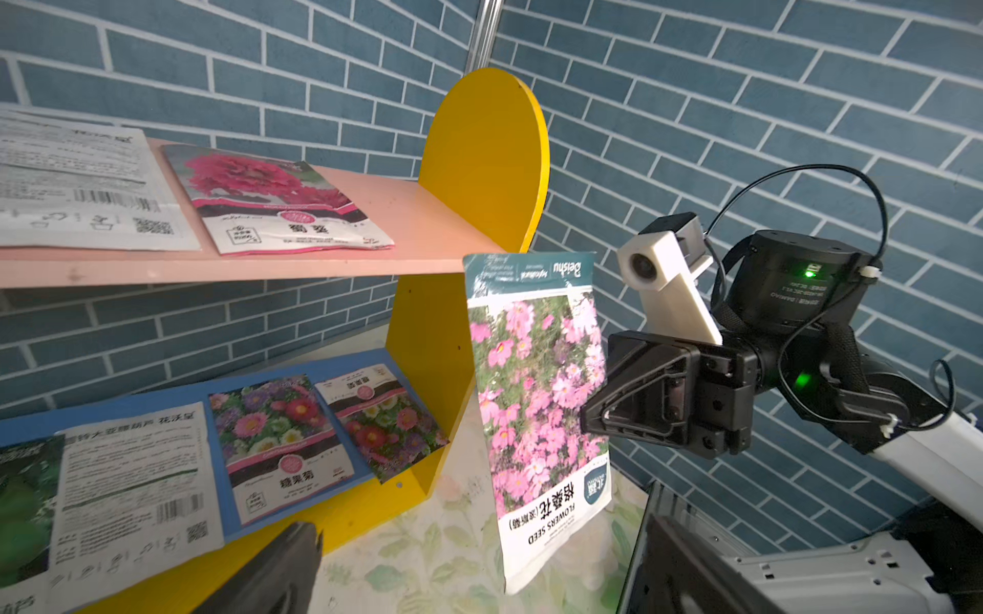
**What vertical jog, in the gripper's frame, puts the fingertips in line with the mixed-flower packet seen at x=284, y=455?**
Down by 20.7 centimeters

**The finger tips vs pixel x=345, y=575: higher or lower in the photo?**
Higher

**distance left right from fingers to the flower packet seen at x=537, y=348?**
Right by 3.4 centimeters

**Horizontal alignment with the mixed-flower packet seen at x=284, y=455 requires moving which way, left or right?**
Left

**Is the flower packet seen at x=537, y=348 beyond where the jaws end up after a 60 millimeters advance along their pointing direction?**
Yes

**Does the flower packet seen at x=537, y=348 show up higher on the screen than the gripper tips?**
Yes

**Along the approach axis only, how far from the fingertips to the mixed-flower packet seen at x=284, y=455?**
22.6 centimeters

